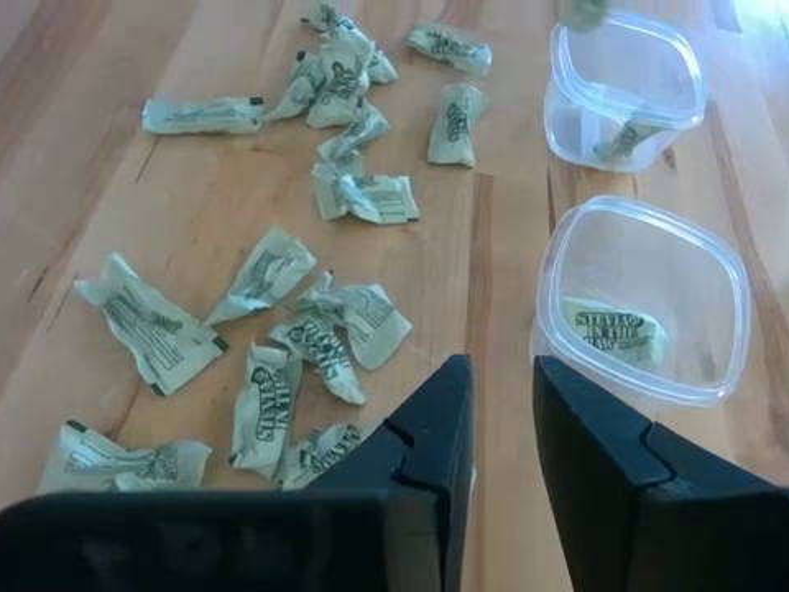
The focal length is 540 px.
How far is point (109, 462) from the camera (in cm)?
18.8
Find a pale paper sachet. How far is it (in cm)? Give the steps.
Position in the image: (173, 344)
Edges: (106, 263), (195, 374)
Apparent span = √((195 − 106)² + (374 − 263)²) = 142 px
Actual span ≈ 5.9 cm
Distance = focal length × actual span / apparent span = 540 × 5.9 / 142 = 22.4 cm
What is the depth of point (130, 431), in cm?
20.3
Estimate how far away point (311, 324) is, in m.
0.225
